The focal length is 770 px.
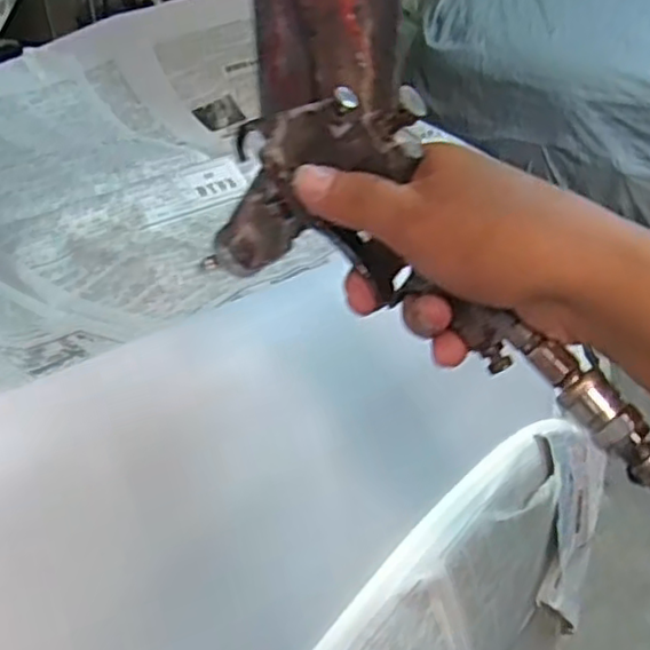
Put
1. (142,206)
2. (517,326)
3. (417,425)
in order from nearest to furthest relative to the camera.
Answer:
(517,326) → (417,425) → (142,206)

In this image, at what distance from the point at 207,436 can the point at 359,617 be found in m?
0.20

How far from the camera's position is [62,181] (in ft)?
2.53

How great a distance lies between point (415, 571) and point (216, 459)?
0.21m

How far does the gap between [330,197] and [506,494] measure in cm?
44.7

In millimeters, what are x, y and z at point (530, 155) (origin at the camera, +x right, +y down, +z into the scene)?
(728, -602, 2670)

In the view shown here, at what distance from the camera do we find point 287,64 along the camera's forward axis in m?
0.38

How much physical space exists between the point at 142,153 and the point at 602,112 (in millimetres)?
2141

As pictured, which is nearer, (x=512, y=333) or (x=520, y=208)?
(x=520, y=208)

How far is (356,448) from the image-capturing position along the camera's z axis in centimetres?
57.2

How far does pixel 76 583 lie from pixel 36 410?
8.7 centimetres

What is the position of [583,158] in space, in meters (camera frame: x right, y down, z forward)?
(0.927, -0.599, 2.697)

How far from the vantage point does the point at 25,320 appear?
571mm

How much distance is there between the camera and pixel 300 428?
0.53 m

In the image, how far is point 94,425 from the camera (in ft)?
1.32

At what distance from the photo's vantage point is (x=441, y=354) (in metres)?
0.33

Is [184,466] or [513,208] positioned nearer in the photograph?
[513,208]

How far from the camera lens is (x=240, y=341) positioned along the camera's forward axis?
0.49m

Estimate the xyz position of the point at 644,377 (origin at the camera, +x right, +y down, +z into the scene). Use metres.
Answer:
(0.125, 0.020, 0.292)

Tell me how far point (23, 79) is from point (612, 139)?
2.17 metres

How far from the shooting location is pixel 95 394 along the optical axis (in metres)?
0.40

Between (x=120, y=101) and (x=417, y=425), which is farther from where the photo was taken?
(x=120, y=101)

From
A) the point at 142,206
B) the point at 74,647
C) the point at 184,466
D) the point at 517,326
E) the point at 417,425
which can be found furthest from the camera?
the point at 142,206
